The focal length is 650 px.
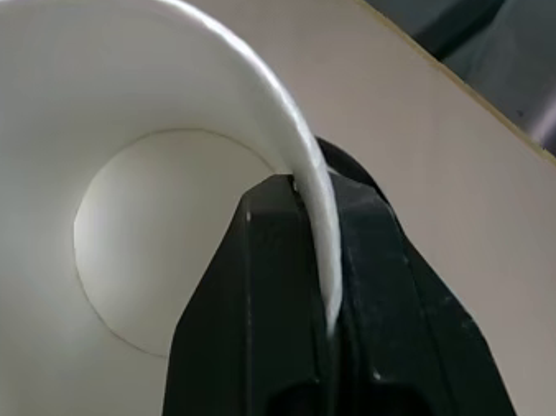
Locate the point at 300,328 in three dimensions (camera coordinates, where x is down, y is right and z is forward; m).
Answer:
(0.011, 0.002, 0.062)

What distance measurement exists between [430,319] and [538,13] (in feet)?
1.627

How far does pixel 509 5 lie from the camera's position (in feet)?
1.688

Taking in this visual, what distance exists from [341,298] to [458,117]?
255 mm

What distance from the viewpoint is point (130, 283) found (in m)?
0.138

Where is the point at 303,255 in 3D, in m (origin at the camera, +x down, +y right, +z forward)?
(0.005, 0.003, 0.069)

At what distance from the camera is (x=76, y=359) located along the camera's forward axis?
126mm

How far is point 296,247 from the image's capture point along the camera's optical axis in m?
0.069

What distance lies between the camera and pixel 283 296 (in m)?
0.064

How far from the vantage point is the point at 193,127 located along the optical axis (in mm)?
128

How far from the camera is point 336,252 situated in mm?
68

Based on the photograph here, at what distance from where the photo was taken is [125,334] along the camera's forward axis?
138mm

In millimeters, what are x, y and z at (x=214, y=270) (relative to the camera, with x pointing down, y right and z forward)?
(6, -7, 69)

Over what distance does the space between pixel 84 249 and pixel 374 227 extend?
0.269ft

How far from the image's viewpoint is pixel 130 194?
13.5cm
